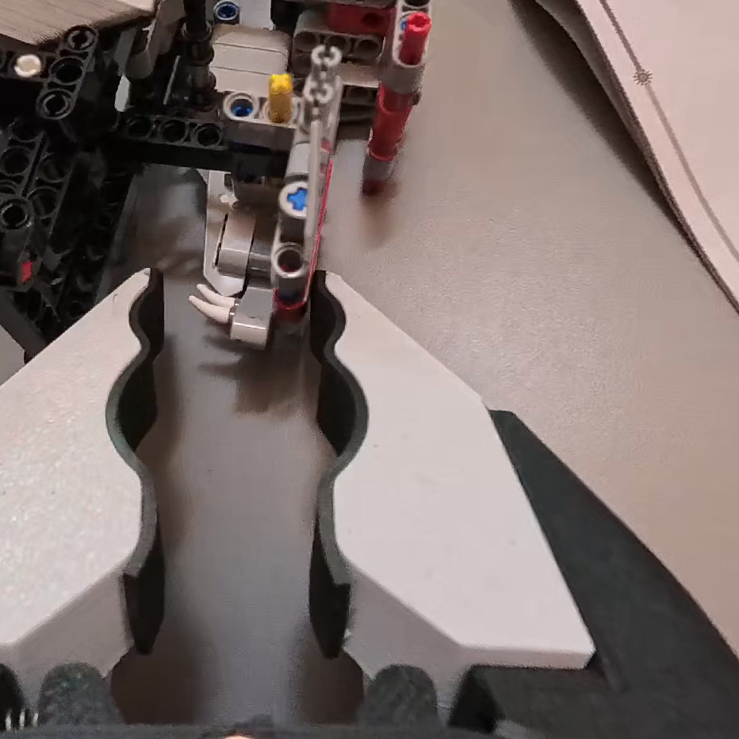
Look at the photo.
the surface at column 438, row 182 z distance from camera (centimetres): 17.7
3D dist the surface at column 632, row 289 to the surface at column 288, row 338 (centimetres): 8.2
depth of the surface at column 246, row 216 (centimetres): 14.0
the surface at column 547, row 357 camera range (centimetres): 16.2
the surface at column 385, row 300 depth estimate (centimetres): 16.7
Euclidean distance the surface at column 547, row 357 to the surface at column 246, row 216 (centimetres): 7.8
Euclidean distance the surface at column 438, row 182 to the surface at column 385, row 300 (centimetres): 3.7
